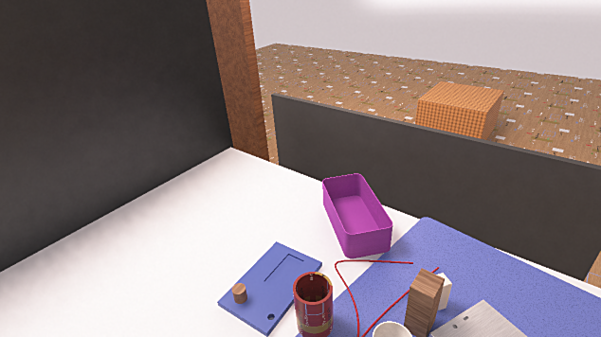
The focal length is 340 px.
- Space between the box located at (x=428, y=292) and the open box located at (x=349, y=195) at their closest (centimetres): 14.2
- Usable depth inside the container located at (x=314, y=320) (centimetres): 9.5
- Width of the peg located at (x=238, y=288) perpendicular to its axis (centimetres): 2.5
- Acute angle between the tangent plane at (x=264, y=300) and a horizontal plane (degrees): 0
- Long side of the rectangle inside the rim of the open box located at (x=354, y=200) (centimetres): 20.7
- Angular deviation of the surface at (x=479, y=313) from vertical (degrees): 90
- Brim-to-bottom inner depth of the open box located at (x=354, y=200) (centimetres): 6.8
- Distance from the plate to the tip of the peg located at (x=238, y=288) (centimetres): 2.7
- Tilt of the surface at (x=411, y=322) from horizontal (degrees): 90
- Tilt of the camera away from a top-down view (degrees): 58
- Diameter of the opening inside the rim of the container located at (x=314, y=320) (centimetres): 5.5
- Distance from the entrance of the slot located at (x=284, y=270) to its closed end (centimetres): 0.4
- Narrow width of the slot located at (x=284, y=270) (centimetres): 3.9
